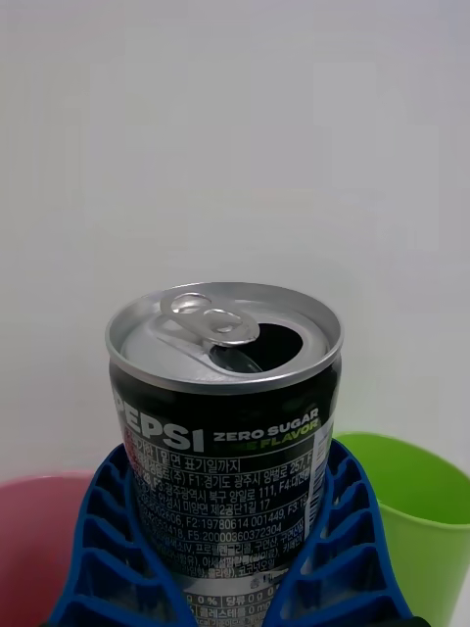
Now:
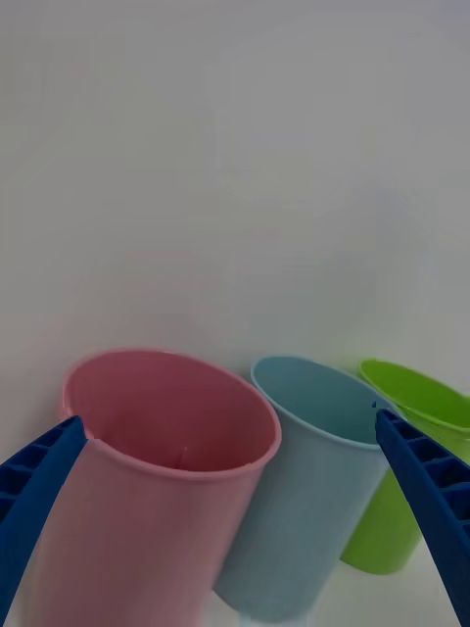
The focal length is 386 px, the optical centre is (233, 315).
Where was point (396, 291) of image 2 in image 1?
[357, 354]
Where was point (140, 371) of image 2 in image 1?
[31, 509]
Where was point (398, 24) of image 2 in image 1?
[295, 80]
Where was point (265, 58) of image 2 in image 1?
[140, 136]
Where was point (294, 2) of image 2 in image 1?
[165, 75]
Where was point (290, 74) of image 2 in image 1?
[173, 148]
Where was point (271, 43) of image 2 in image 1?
[144, 120]
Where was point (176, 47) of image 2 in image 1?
[25, 141]
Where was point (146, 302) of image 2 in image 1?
[34, 422]
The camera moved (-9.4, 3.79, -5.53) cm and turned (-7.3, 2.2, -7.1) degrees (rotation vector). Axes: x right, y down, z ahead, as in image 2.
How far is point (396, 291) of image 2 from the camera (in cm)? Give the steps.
Same point in image 1: (357, 354)
Lens distortion: small
Without the rotation = (357, 354) rotated by (7.3, -2.2, 7.1) degrees = (337, 318)
Shift in x = 337 - 396 = -59 px
Pixels from centre = 337 - 233 = 104 px
Depth = (focal length · move right - pixels from centre · move ahead) / shift = (386 · (-9.4) - 104 · (-5.53)) / (-59) = (-3628.4 - (-575.12)) / (-59) = -3053.28 / (-59) = 51.8 cm
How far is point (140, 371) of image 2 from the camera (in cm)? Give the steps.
Same point in image 1: (31, 509)
Lens distortion: small
Without the rotation = (31, 509) rotated by (7.3, -2.2, 7.1) degrees = (3, 428)
Shift in x = 3 - 140 = -137 px
Pixels from centre = 3 - 233 = -230 px
Depth = (focal length · move right - pixels from centre · move ahead) / shift = (386 · (-9.4) - (-230) · (-5.53)) / (-137) = (-3628.4 - 1271.9) / (-137) = -4900.3 / (-137) = 35.8 cm
